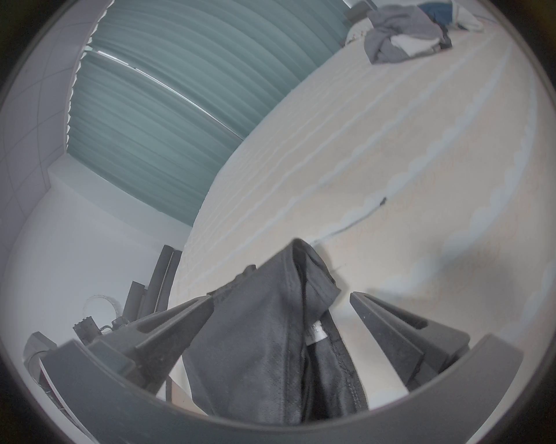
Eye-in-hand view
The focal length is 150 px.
I'm wondering how far the point at <248, 91> is from the point at <149, 139>. Answer in meters. -> Roughly 1.196 metres in a straight line.
Distance from the point at <164, 245> to the point at <218, 109>, in meters? -> Somewhere around 1.875 metres.
Q: distance between the point at <225, 201> and the point at <259, 177>, in meters? -> My estimate is 0.215 metres.
At what distance from the camera does the point at <218, 109> appear, in meters? -> About 1.152 metres from the camera.
What's farther from the viewpoint: the point at <164, 245> or the point at <248, 91>? -> That would be the point at <164, 245>.
